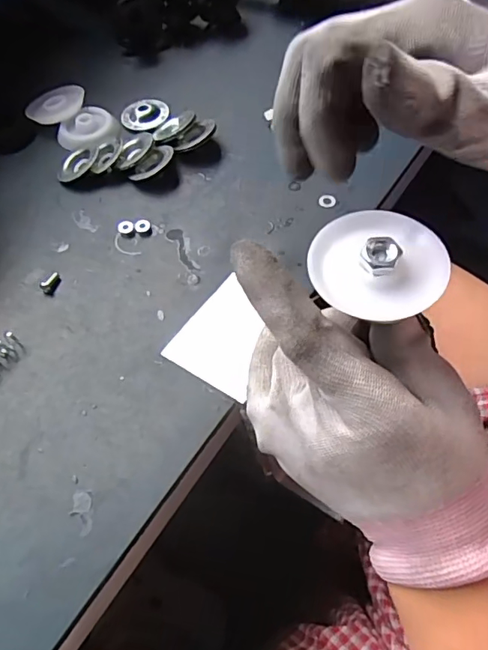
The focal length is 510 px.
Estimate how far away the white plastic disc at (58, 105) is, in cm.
42.5
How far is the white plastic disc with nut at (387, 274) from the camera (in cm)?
18.4
